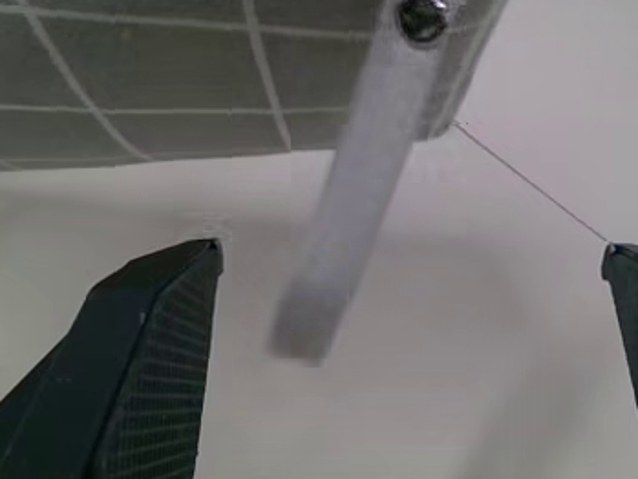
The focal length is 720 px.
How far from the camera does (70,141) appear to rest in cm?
16.4

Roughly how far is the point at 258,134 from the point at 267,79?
0.024 metres

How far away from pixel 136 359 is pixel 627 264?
6.7cm

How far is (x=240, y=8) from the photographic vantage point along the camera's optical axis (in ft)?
0.389

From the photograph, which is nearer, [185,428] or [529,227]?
[185,428]

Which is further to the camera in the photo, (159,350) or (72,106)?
(72,106)

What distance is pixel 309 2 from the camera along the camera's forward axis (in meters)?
0.116

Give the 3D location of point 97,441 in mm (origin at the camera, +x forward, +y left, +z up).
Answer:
(61, 18, -17)

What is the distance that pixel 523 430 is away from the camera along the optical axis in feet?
0.705

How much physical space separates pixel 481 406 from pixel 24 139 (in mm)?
147

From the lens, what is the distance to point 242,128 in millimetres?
158

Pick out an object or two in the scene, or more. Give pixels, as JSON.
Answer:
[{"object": "pale pull cord", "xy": [353, 202]}]

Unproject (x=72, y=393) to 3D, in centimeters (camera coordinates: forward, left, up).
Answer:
(6.5, 2.2, -1.4)

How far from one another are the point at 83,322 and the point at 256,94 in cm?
8.0

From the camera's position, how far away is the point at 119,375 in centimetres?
6.7

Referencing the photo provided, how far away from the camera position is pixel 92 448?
0.060 m

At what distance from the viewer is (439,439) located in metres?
0.208
